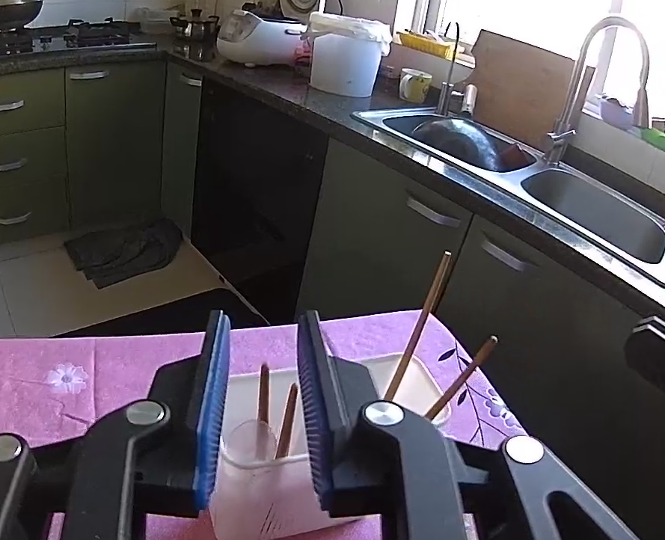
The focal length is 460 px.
From the camera, how far is the point at (x=230, y=64)? Measured from the camera, the point at (x=230, y=64) is 1.39 metres away.
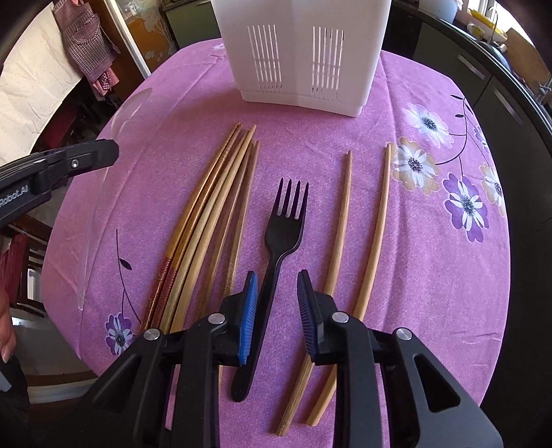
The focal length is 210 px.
From the camera, how far is the point at (x=227, y=70)? Measured from the camera, the point at (x=227, y=70) is 0.24 metres away.
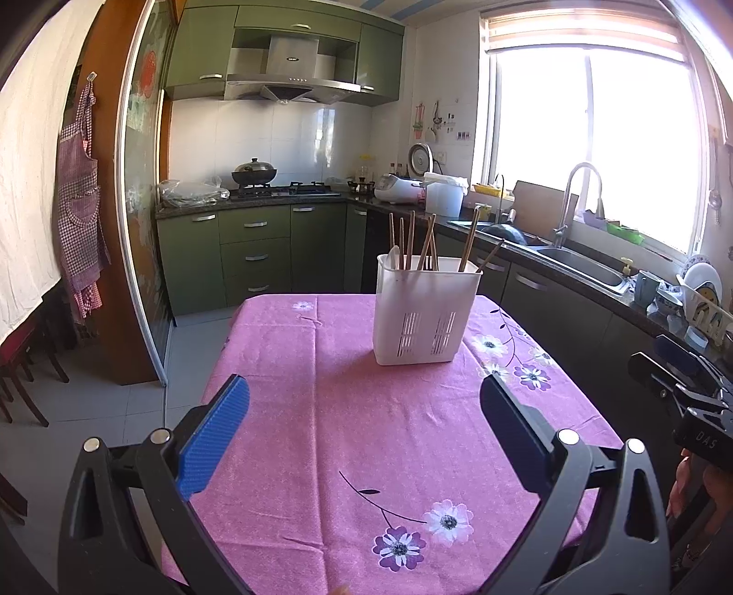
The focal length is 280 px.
From the camera, how far is the point at (x=462, y=286)? Measured from the camera, the point at (x=462, y=286) is 0.37 metres away.
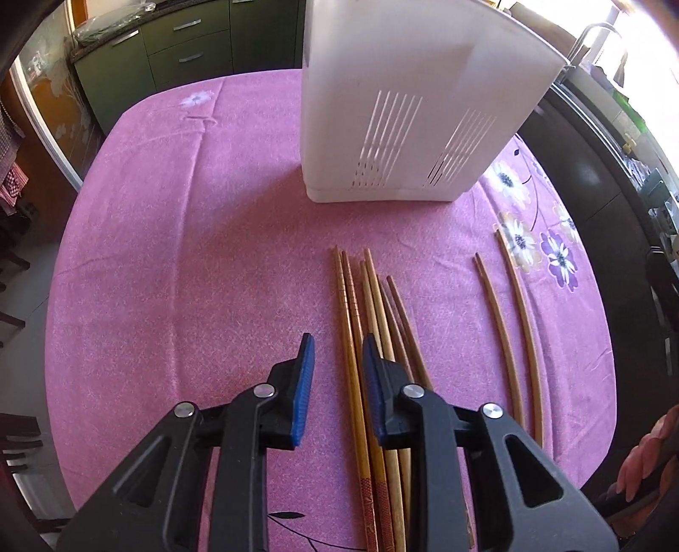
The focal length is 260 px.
From the camera, how far is the point at (x=267, y=215)? Measured from the camera, the point at (x=267, y=215) is 0.17 metres away.
